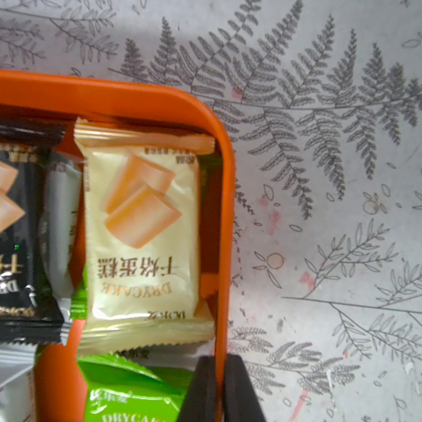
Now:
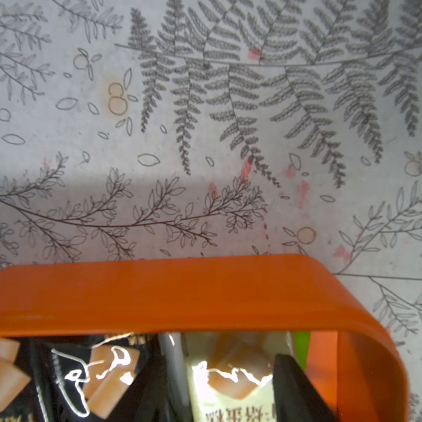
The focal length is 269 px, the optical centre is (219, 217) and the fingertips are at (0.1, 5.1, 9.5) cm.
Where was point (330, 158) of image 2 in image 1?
[300, 192]
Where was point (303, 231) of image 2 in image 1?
[272, 257]
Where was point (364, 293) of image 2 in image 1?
[325, 318]
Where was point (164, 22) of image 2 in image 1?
[157, 55]
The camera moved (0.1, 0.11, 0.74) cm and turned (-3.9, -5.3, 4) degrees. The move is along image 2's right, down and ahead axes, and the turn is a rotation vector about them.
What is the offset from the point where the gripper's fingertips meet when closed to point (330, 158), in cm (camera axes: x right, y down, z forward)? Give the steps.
Same point in image 1: (300, 192)
Lens distortion: small
Corrected for the turn = (300, 192) rotated by (3.9, 5.3, -4) degrees = (326, 165)
Shift in y = 165 - 158 = 7 px, too small to triangulate
Estimated depth ≈ 12.4 cm
Right of the camera ≈ 5.2 cm
Down from the camera ≈ -2.5 cm
Offset = (right, down, depth) - fingertips = (5.2, -2.5, 12.4) - (0.1, 5.1, 9.5) = (5.1, -7.6, 2.9) cm
Between the fingers? no
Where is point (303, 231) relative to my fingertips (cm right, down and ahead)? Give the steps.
Same point in image 1: (272, 257)
Lens distortion: small
Corrected for the turn = (272, 257) rotated by (3.9, 5.3, -4) degrees = (300, 234)
Shift in x = 300 - 303 = -3 px, too small to triangulate
Estimated depth ≈ 12.9 cm
Right of the camera = (x - centre x) * depth / focal length = (303 - 219) * 12.9 / 269 = 4.0 cm
Down from the camera = (y - centre y) * depth / focal length = (231 - 217) * 12.9 / 269 = 0.7 cm
Offset = (right, down, depth) - fingertips = (4.0, 0.7, 12.9) - (0.1, 5.1, 9.5) = (3.9, -4.4, 3.4) cm
Between the fingers? no
